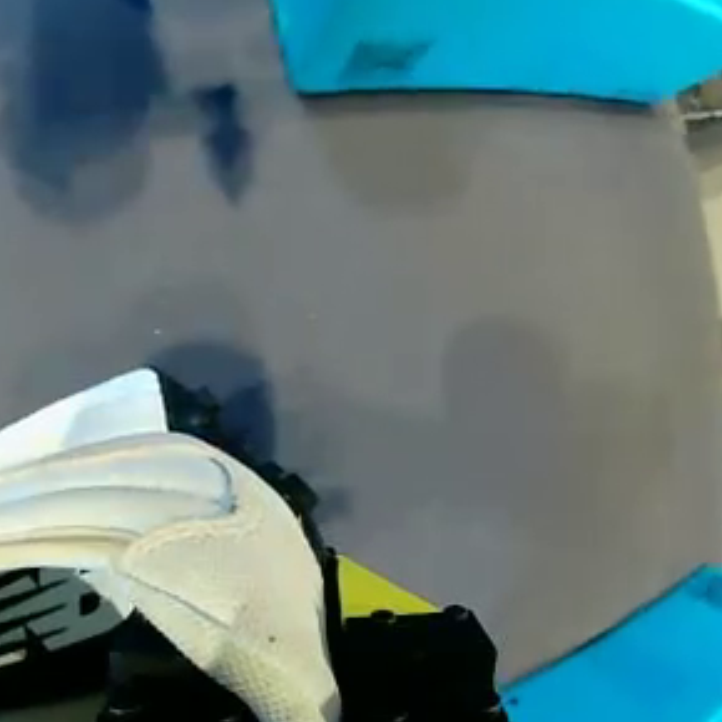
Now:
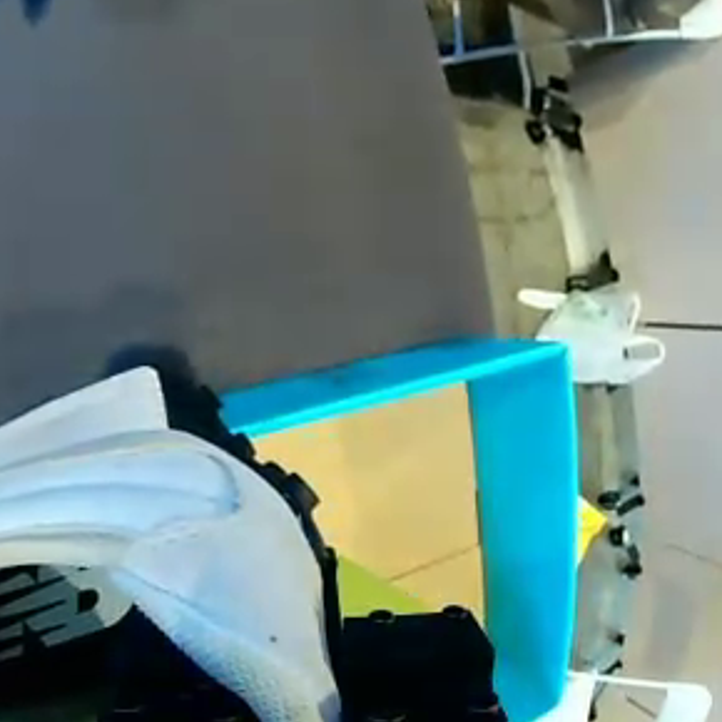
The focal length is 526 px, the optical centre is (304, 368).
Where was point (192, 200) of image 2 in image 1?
[500, 490]
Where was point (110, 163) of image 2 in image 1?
[397, 452]
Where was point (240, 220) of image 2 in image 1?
[548, 504]
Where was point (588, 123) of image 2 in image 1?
[705, 191]
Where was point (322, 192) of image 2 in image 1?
[624, 449]
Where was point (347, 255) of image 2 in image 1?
[638, 514]
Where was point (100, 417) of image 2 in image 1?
moved
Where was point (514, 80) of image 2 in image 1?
hidden
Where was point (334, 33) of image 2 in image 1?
[627, 219]
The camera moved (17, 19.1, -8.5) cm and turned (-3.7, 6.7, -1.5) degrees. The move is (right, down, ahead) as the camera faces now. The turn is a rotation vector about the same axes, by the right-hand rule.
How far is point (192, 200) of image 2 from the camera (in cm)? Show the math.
In image 1: (500, 490)
Lens distortion: too large to triangulate
Estimated depth ≈ 39.7 cm
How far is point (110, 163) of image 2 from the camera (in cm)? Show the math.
In image 1: (397, 452)
Lens distortion: too large to triangulate
Estimated depth ≈ 37.3 cm
